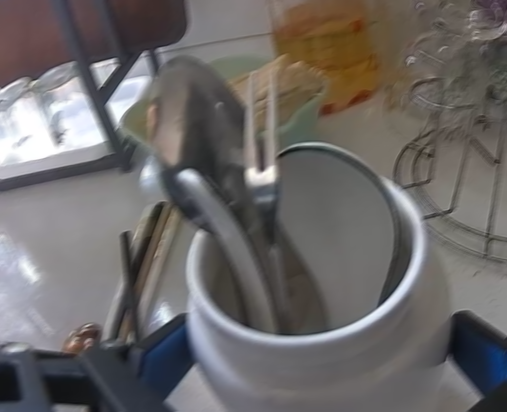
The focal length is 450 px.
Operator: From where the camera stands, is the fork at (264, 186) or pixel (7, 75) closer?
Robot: The fork at (264, 186)
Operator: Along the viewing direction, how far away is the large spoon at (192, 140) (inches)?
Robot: 4.1 in
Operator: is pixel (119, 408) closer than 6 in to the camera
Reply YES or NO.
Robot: YES
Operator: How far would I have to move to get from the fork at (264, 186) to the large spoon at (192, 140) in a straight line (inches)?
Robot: 0.8 in
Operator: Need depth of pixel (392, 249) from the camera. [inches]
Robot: 4.6 in
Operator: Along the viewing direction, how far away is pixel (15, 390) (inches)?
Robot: 3.1 in
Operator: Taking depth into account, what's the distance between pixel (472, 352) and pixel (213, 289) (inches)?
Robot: 2.7 in
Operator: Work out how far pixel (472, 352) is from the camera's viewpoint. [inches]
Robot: 4.0 in
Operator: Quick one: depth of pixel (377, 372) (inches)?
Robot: 3.7 in
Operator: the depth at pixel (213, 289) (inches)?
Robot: 4.5 in
